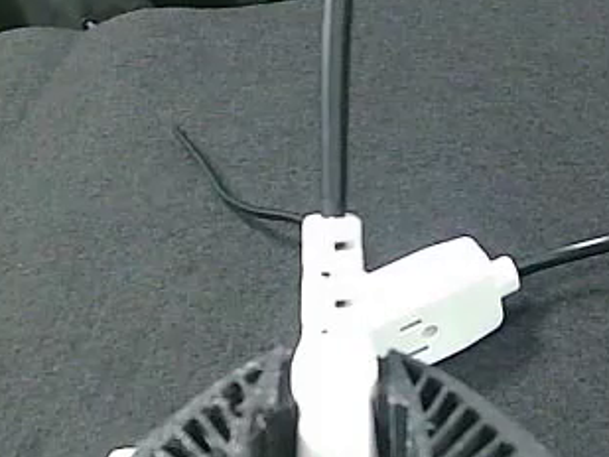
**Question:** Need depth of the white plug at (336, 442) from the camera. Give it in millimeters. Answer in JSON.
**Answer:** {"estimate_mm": 123}

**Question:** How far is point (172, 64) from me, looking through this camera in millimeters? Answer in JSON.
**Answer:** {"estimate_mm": 439}

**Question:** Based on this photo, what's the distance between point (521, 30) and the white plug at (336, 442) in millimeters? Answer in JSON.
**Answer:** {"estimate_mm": 280}

